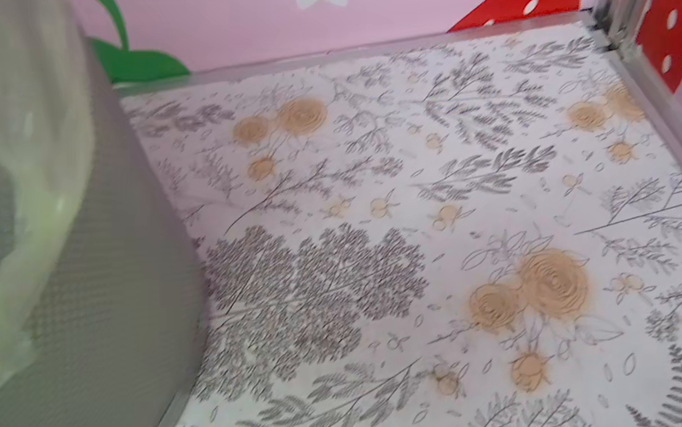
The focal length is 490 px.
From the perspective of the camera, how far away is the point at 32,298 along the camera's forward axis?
5.04 inches

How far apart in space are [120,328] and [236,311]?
10.4cm

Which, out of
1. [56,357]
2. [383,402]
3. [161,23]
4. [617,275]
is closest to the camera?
[56,357]

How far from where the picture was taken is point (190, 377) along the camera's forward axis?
0.923ft

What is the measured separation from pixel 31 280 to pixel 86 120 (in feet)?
0.15

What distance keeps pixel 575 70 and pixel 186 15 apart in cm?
32.8

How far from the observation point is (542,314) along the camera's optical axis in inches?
11.13

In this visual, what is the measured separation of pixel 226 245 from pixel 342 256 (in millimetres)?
78

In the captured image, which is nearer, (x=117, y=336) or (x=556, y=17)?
(x=117, y=336)

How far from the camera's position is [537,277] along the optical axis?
0.969 feet

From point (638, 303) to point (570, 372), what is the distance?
6.0cm

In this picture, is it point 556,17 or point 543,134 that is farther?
point 556,17

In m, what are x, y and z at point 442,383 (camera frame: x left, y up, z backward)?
(-0.056, -0.087, -0.269)

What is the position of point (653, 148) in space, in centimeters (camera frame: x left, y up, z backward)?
(-22.8, 4.4, -33.8)

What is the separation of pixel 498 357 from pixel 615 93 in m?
0.23

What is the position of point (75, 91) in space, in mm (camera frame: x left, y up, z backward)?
(75, 33, -147)

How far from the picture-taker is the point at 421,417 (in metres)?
0.26

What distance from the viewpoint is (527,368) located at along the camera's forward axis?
26.7 cm

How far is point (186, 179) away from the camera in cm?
37.2

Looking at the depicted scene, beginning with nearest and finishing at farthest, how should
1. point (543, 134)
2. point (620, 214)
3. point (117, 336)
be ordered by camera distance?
1. point (117, 336)
2. point (620, 214)
3. point (543, 134)

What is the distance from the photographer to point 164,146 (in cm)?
39.2

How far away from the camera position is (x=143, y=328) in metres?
0.23
